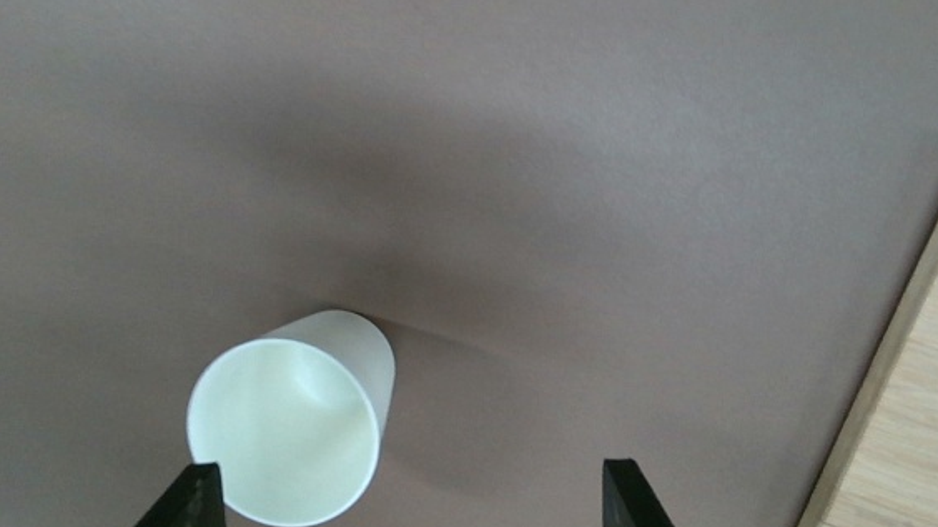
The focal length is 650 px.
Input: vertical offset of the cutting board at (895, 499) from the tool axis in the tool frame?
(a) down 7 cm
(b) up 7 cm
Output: (a)
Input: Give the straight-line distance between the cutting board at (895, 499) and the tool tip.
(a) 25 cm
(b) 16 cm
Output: (a)
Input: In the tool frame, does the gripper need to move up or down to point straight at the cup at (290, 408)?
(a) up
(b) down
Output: (b)
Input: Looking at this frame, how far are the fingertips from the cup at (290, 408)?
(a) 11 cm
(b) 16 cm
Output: (b)
